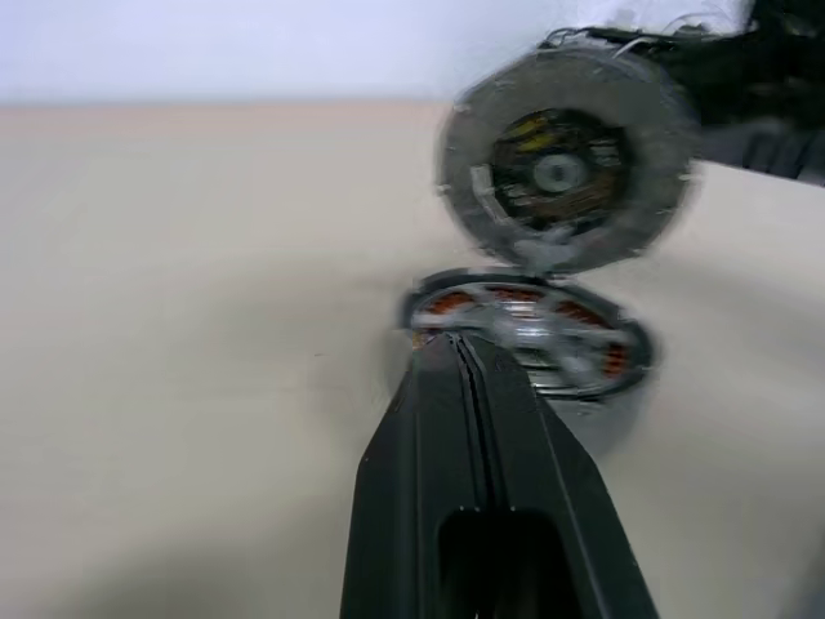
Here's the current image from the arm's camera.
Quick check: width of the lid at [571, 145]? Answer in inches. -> 3.1 inches, roughly.
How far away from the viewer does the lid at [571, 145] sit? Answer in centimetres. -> Looks like 15.7 centimetres.
